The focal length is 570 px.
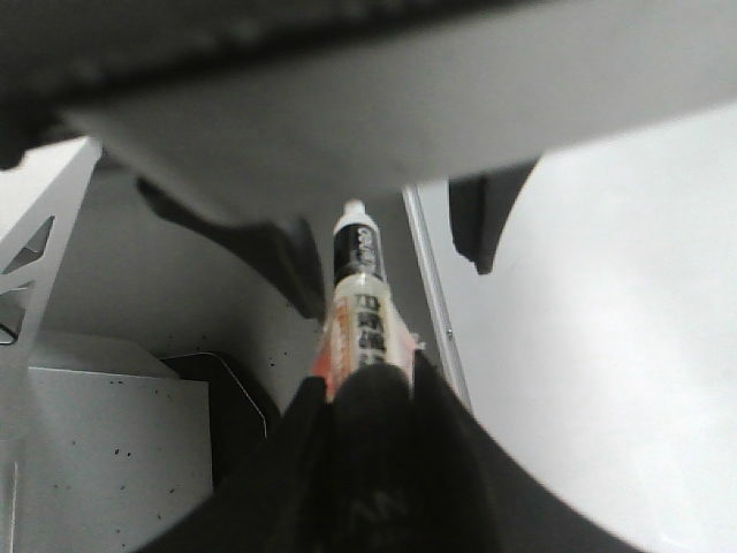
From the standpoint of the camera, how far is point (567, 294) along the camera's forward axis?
0.345 meters

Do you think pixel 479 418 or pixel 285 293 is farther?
pixel 479 418

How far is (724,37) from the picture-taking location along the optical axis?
0.236ft

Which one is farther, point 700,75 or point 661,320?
point 661,320

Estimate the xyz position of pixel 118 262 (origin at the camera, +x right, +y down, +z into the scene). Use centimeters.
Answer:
(-50.3, -0.3, 116.2)

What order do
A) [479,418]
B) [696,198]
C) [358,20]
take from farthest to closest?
[479,418] > [696,198] > [358,20]

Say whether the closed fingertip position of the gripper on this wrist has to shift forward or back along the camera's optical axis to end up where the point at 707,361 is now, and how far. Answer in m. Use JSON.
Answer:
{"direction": "forward", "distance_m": 0.161}

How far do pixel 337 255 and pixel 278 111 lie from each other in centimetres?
9.5

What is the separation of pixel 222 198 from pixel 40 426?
547 millimetres

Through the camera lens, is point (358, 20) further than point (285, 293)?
No

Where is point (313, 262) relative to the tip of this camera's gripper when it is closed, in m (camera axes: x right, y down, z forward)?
(-0.018, -0.032, 0.051)

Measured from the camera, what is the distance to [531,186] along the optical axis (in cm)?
37.1

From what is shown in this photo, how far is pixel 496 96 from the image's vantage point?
7.5cm

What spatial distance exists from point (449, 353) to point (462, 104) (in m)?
0.366

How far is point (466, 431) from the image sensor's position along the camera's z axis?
84mm

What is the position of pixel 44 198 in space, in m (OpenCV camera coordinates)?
(-0.238, -0.048, 0.424)

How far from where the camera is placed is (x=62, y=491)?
538 mm

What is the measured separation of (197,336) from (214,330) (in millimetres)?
35

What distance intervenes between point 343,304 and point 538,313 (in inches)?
9.75

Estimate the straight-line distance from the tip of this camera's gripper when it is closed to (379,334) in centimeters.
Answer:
2.2

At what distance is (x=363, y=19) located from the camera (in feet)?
0.215

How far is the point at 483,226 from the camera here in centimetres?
15.5

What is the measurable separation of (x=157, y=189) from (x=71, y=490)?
55.8 cm

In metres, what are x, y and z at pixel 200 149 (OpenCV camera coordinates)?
(-0.023, -0.016, 0.080)

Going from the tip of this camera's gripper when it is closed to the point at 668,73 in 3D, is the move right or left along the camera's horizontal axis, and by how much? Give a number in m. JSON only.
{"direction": "right", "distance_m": 0.037}

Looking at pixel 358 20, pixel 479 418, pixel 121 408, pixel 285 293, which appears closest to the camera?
pixel 358 20

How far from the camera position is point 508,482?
2.86 inches
